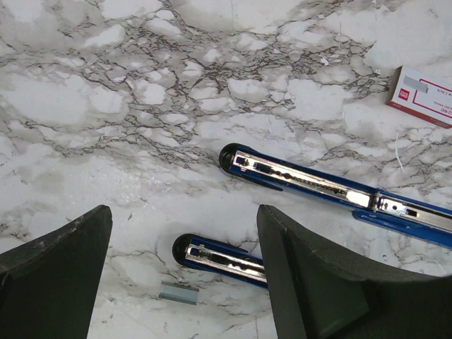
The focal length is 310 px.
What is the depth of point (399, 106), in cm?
29.4
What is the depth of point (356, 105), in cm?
29.9
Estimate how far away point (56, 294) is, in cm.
8.9
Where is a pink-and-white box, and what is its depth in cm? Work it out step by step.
Location: (426, 95)
Endpoints: (419, 117), (434, 79)
Size in pixels = √((434 − 419)² + (117 − 79)²) = 41 px
Physical size ≈ 4.0 cm
Distance = focal length × physical size ÷ size in pixels = 310 × 4.0 ÷ 41 = 30.2 cm
